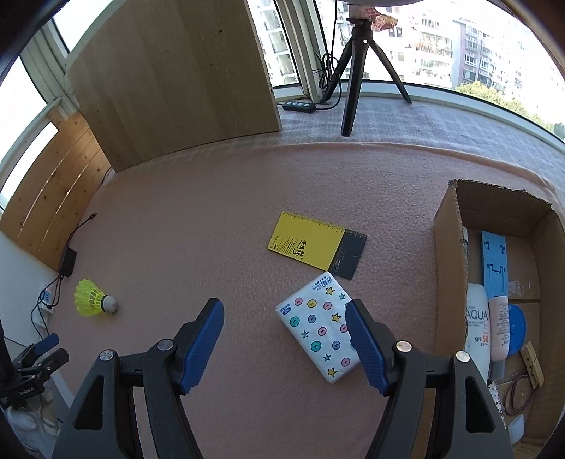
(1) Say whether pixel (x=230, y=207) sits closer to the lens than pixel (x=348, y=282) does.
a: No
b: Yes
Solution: a
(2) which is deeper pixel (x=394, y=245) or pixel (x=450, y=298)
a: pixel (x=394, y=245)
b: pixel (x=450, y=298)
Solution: a
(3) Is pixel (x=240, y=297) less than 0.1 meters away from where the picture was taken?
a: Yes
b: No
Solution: b
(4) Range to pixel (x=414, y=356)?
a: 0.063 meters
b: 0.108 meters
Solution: a
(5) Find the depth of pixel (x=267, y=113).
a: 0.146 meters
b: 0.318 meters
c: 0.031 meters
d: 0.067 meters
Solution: b
